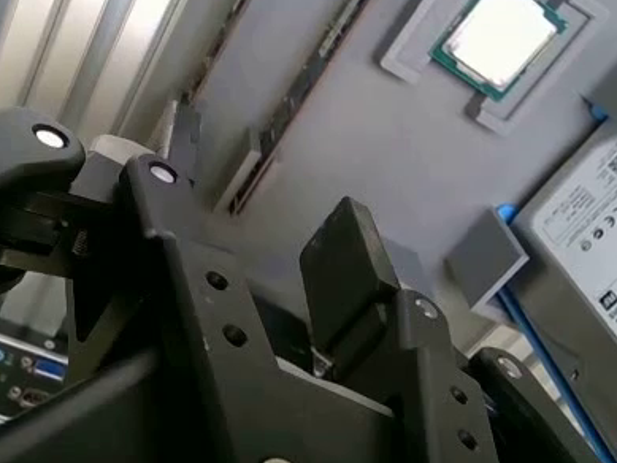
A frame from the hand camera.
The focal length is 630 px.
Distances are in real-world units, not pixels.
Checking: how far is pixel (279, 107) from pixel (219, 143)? about 3.0 centimetres
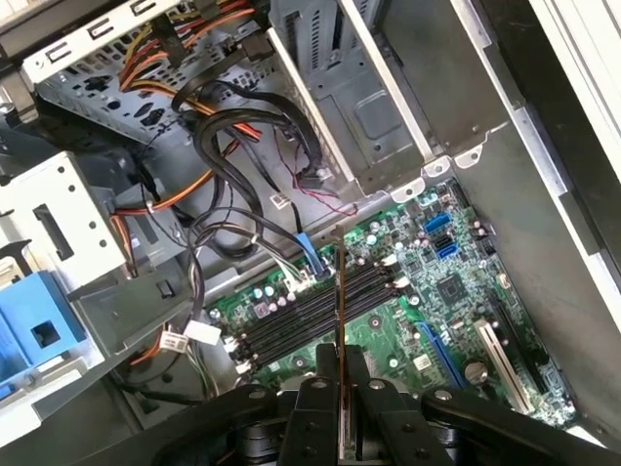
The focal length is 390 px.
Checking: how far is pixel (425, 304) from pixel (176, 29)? about 27.2 centimetres
